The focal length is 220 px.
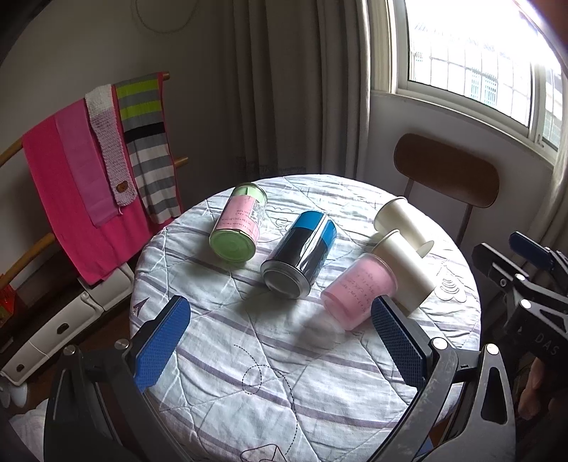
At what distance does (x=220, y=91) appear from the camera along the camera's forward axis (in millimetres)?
1173

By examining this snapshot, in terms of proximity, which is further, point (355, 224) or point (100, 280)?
point (100, 280)

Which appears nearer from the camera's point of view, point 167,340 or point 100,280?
point 167,340

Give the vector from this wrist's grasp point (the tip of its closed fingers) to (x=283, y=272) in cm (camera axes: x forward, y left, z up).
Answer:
(10.1, -0.5, -0.6)

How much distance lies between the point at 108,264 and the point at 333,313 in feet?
3.453

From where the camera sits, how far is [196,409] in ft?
0.496

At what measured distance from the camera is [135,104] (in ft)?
2.182

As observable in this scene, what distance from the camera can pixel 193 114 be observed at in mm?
1124

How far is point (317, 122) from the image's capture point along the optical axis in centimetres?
86.3

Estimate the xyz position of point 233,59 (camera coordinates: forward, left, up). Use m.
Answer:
(0.963, 0.270, 1.032)

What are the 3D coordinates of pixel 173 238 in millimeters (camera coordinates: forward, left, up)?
(357, 187, -8)

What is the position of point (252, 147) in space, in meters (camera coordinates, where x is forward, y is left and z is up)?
(1.213, 0.159, 0.510)

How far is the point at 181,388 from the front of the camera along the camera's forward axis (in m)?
0.168

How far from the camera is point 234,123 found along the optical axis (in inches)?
48.67

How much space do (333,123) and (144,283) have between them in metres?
0.853

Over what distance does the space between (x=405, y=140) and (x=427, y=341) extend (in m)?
0.816

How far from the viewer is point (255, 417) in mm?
148

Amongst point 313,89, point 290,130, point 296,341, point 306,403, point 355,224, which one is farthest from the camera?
point 290,130

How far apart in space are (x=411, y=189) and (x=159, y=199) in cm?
112.4

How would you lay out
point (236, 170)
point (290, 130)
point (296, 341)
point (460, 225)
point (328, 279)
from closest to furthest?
point (296, 341) → point (328, 279) → point (460, 225) → point (290, 130) → point (236, 170)

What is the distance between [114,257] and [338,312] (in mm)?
1049

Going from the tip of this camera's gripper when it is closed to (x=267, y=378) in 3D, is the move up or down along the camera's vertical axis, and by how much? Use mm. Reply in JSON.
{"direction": "down", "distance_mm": 108}

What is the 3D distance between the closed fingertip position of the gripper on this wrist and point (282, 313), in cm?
12.7

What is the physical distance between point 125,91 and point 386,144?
1.138m

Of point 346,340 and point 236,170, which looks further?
point 236,170

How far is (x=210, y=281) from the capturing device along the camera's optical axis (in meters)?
0.284

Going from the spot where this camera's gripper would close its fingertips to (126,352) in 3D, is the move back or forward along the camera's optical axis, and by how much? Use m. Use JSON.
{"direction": "back", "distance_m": 0.072}
